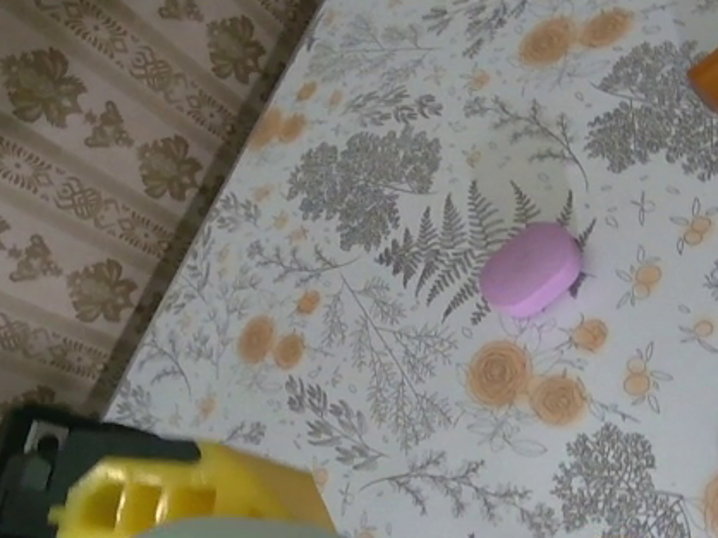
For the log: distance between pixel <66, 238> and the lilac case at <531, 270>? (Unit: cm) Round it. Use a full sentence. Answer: A string stretched from pixel <66, 238> to the lilac case at <531, 270> would measure 46 cm.
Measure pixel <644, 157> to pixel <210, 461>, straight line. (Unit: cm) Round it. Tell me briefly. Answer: Pixel <644, 157> and pixel <210, 461> are 33 cm apart.
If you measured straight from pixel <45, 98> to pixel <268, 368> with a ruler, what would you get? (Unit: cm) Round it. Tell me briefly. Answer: From pixel <45, 98> to pixel <268, 368> it is 32 cm.
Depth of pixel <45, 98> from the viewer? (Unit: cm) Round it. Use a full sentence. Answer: The estimated depth of pixel <45, 98> from the camera is 61 cm.
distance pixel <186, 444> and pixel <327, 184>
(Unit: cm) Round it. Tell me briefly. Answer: The straight-line distance between pixel <186, 444> and pixel <327, 184> is 43 cm.
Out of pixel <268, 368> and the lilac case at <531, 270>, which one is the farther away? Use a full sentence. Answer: Of the two, pixel <268, 368> and the lilac case at <531, 270>, the farther is pixel <268, 368>.
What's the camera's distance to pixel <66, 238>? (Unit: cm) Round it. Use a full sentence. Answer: The distance between the camera and pixel <66, 238> comes out to 64 cm.
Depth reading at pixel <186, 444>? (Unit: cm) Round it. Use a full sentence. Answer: Seen from the camera, pixel <186, 444> lies at a depth of 15 cm.
